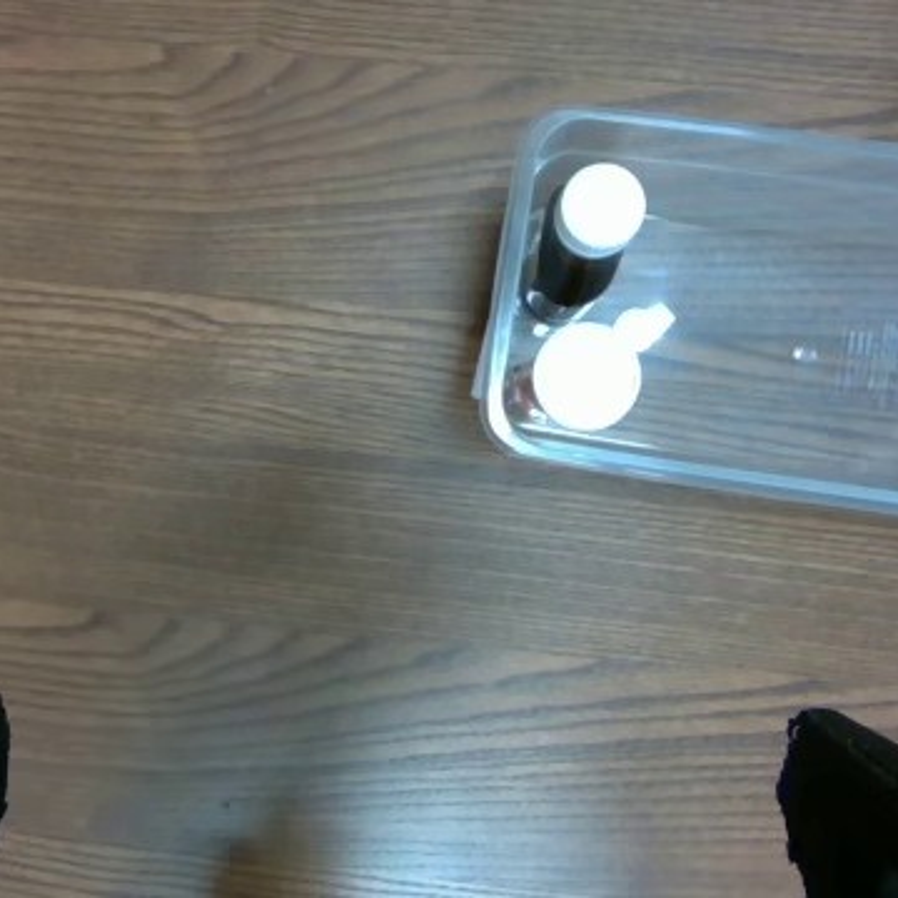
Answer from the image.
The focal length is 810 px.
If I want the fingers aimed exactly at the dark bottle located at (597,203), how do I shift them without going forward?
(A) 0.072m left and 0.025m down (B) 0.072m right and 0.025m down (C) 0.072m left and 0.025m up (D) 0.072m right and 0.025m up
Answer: D
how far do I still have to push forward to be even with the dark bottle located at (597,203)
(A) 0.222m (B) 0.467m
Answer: A
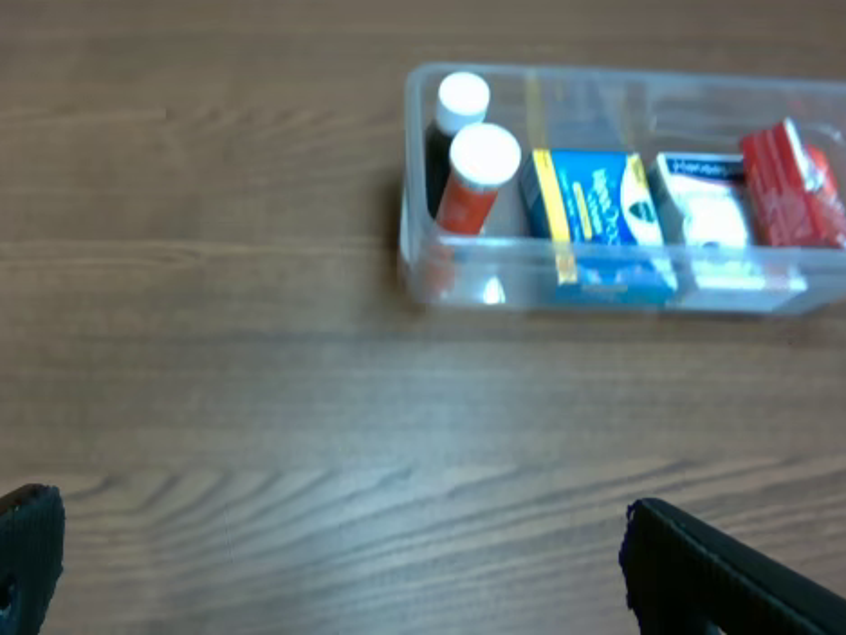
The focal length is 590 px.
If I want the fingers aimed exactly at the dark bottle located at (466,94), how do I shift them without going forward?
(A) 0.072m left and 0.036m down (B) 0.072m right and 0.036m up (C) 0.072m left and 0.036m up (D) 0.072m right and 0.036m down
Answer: B
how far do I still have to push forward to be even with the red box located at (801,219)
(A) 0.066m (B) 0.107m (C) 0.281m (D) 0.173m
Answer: C
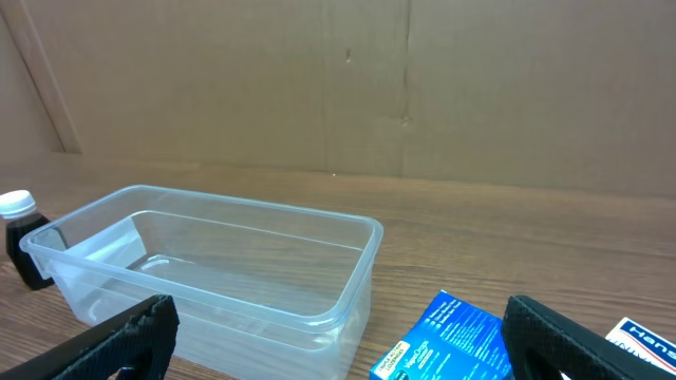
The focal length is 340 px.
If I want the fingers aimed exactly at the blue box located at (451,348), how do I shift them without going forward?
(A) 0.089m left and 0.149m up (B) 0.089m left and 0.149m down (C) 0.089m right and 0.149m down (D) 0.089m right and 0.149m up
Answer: C
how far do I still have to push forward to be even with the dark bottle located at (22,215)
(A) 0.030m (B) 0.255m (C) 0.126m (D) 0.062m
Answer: B
